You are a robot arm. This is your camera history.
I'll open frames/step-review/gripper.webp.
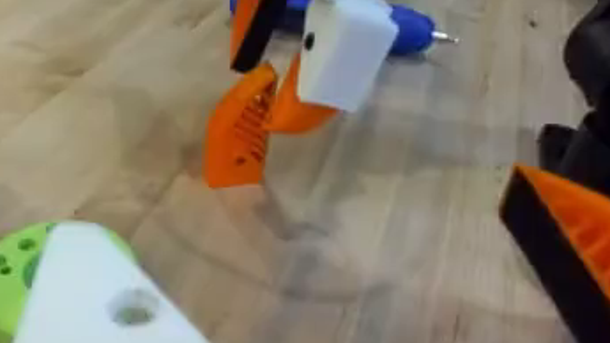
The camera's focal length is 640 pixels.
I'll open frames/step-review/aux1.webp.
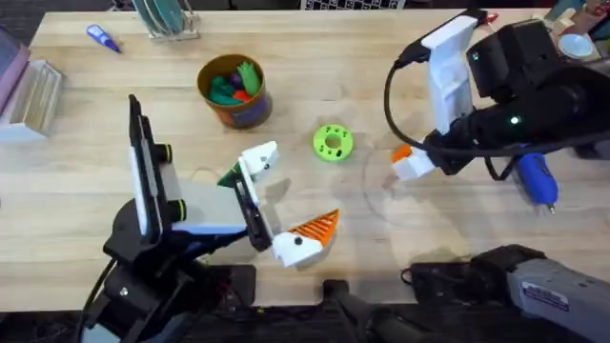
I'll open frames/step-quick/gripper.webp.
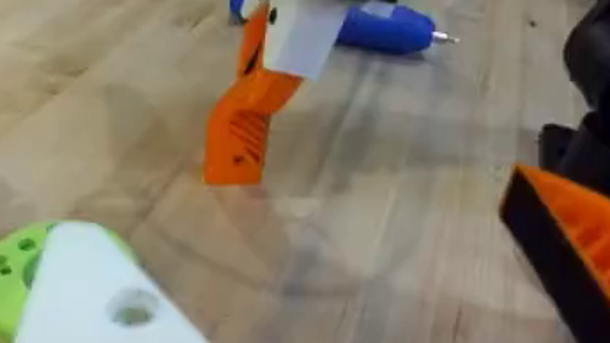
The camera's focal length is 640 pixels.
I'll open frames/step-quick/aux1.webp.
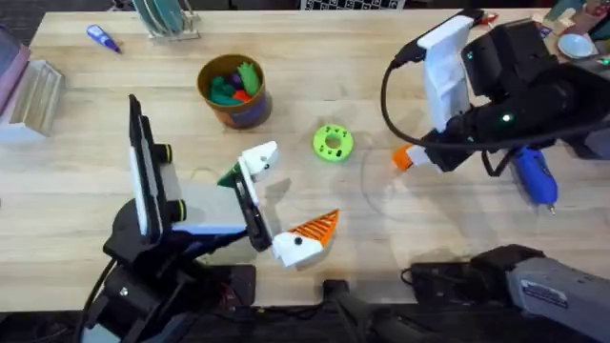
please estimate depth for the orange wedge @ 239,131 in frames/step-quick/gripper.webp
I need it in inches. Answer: The orange wedge @ 239,131 in frames/step-quick/gripper.webp sits about 16.9 inches away.
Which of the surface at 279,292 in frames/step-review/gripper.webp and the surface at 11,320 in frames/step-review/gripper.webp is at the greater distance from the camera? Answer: Looks like the surface at 279,292 in frames/step-review/gripper.webp.
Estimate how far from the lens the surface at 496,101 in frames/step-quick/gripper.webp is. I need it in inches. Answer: The camera is 24.4 inches from the surface at 496,101 in frames/step-quick/gripper.webp.
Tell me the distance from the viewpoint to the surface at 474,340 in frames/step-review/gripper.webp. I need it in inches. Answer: Close to 15.2 inches.
